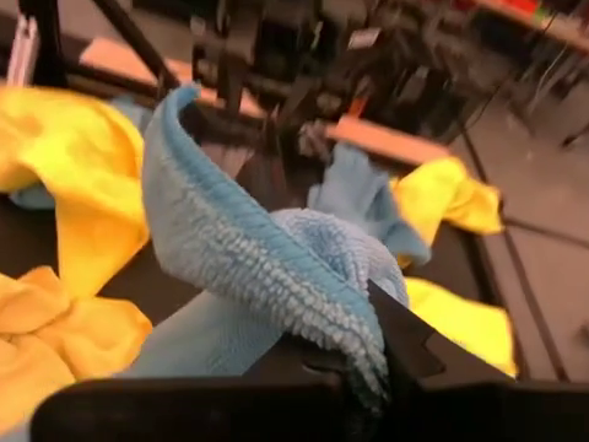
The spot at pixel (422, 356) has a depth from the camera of 63 mm.
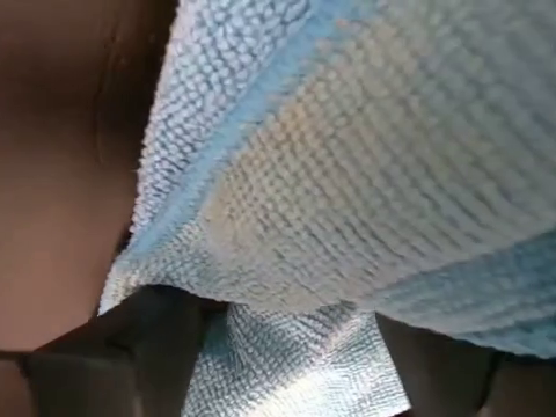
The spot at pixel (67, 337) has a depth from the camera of 59 mm.
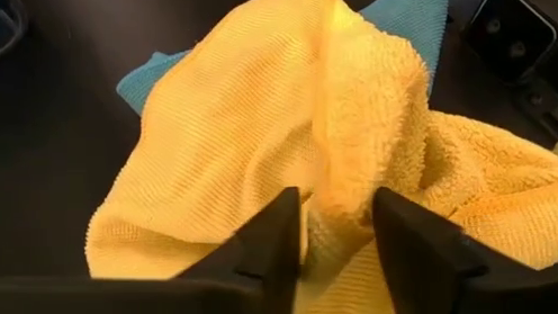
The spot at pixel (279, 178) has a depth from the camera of 140 mm.
